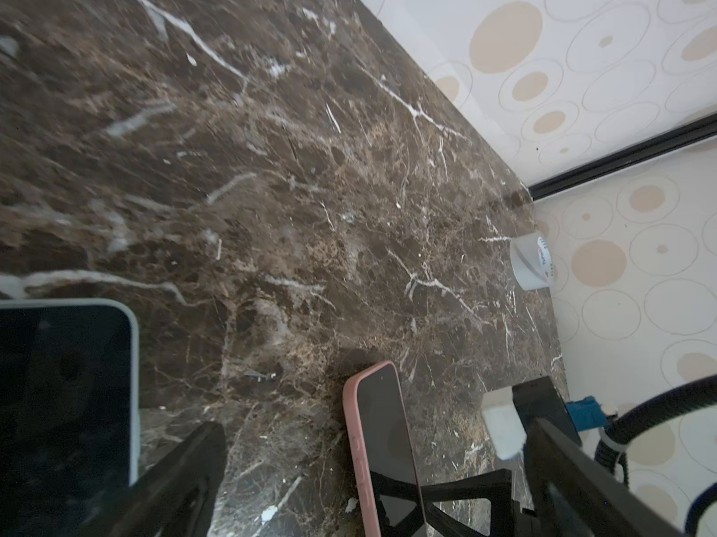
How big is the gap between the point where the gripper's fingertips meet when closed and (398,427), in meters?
0.15

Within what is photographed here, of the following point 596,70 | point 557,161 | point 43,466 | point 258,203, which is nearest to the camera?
point 43,466

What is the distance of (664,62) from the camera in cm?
47.2

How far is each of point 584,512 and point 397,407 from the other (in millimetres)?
179

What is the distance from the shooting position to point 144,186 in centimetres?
16.7

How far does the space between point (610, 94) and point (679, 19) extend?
0.12 m

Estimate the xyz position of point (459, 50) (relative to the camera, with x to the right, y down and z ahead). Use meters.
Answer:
(0.160, -0.321, 0.465)

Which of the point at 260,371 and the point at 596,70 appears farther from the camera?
the point at 596,70

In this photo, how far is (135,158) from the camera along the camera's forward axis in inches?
6.57

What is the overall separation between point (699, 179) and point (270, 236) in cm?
84.7

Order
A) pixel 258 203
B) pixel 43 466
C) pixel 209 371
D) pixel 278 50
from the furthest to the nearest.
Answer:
pixel 278 50
pixel 258 203
pixel 209 371
pixel 43 466

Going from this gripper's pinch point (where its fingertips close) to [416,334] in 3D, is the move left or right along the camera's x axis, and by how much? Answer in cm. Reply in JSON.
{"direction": "right", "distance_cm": 5.4}

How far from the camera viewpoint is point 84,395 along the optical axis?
128mm

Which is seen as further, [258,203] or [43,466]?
[258,203]

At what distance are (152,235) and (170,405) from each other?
3.24 inches

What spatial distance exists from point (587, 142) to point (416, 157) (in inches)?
20.70

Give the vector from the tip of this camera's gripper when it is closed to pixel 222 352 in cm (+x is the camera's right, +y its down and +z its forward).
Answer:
(-8.1, -0.5, 8.0)

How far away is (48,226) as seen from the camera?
139mm

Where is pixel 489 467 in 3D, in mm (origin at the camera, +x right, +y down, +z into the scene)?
(150, 214, 337)

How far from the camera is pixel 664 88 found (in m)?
0.52

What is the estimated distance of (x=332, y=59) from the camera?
0.986ft

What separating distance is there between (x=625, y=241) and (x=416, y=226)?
0.61m

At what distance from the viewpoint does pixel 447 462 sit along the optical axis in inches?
11.40

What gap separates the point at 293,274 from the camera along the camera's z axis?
0.714 ft

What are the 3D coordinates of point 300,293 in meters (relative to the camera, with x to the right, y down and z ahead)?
(-0.041, 0.017, 0.218)

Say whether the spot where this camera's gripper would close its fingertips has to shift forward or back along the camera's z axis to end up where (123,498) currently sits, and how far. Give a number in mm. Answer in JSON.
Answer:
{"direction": "back", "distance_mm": 27}

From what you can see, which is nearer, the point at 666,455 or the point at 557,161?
the point at 666,455
